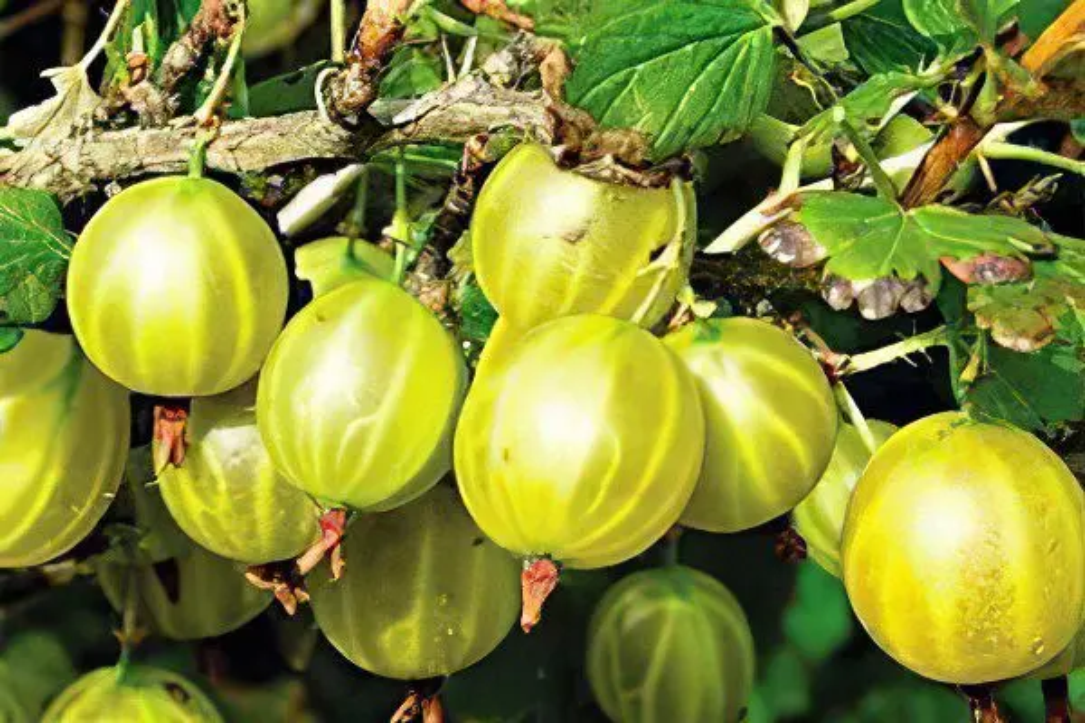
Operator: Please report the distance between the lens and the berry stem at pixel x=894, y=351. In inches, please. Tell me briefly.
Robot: The berry stem at pixel x=894, y=351 sits 7.9 inches from the camera.
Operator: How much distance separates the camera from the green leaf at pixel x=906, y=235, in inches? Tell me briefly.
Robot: The z-distance from the camera to the green leaf at pixel x=906, y=235 is 7.2 inches.
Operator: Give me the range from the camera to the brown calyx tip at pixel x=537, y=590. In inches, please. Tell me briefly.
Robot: The brown calyx tip at pixel x=537, y=590 sits 7.2 inches from the camera.
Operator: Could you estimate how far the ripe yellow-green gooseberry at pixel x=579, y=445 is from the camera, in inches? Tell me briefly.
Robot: The ripe yellow-green gooseberry at pixel x=579, y=445 sits 6.9 inches from the camera.
